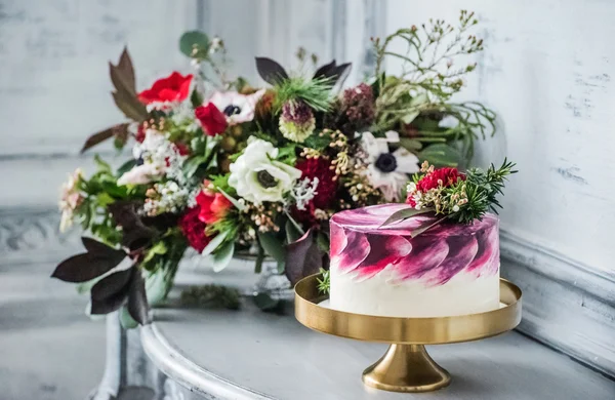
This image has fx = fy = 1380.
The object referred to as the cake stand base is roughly 10 centimeters long.
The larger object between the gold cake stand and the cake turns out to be the gold cake stand.
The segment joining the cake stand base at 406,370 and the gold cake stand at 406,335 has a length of 10 centimeters.
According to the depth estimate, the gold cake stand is 146 centimeters from the camera.
